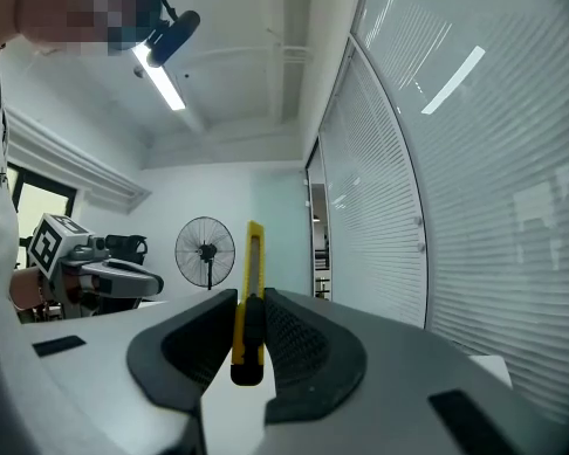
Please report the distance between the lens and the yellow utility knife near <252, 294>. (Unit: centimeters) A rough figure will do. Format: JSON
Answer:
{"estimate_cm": 11}
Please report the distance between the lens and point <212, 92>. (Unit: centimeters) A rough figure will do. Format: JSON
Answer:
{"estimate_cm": 216}
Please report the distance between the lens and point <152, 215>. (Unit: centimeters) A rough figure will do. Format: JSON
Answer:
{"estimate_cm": 255}
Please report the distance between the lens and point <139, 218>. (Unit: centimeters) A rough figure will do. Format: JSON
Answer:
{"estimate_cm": 252}
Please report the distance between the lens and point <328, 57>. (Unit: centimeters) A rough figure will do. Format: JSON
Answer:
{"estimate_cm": 117}
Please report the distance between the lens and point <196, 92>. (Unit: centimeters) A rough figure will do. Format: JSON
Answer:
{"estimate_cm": 208}
